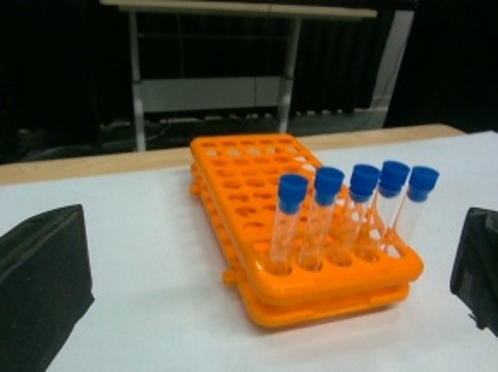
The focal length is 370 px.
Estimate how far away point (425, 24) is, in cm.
137.1
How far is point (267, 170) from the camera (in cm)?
36.7
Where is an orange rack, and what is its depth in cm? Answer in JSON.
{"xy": [241, 163], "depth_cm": 38.0}
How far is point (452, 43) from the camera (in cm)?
126.7
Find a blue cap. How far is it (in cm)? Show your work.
Pixel: (292, 184)
Edge pixels: (286, 211), (296, 174)
Size in the image = sqrt((296 - 286)**2 + (211 - 174)**2) = 38 px
Actual size ~ 2.2 cm
Distance from the camera = focal length * actual size / size in the image = 370 * 2.2 / 38 = 21.4 cm
